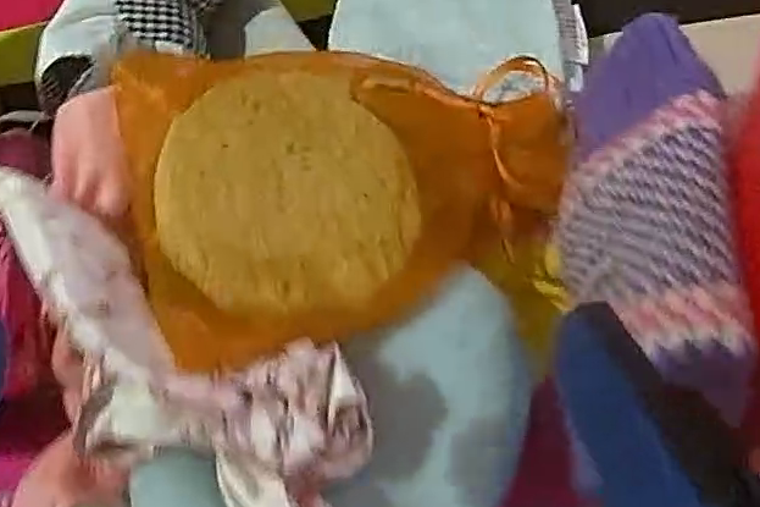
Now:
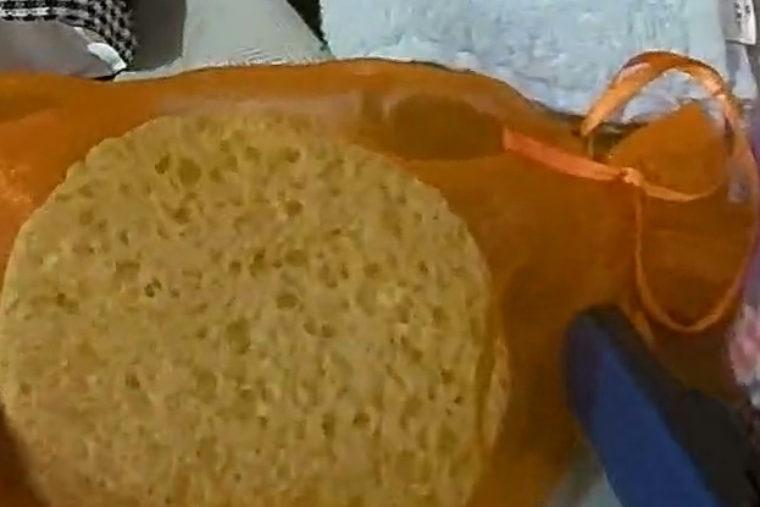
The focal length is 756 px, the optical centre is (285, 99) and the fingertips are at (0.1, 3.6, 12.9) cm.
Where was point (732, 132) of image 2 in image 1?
[564, 109]
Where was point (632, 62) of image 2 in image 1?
[502, 66]
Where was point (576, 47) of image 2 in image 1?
[473, 62]
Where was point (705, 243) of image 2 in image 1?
[540, 161]
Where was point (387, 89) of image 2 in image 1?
[362, 75]
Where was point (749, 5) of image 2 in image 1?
[585, 42]
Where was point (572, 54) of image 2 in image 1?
[470, 66]
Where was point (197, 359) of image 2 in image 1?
[259, 191]
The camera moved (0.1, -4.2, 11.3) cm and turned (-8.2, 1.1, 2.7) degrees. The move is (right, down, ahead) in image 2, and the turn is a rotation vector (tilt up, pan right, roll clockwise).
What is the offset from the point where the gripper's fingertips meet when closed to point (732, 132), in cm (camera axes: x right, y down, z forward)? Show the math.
In image 1: (564, 109)
Lens distortion: too large to triangulate
Depth by eye ≈ 12.2 cm
Right of the camera ≈ 8.3 cm
Down from the camera ≈ 0.6 cm
From the fingertips = (right, down, depth) - fingertips = (8.3, 0.6, 12.2) - (0.1, 3.6, 12.9) = (8.2, -3.0, -0.7) cm
Between the fingers? no
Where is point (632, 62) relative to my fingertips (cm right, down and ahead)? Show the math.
In image 1: (502, 66)
Lens distortion: too large to triangulate
Depth by eye ≈ 13.7 cm
Right of the camera ≈ 6.8 cm
Down from the camera ≈ -0.7 cm
From the fingertips = (right, down, depth) - fingertips = (6.8, -0.7, 13.7) - (0.1, 3.6, 12.9) = (6.7, -4.3, 0.8) cm
Between the fingers? no
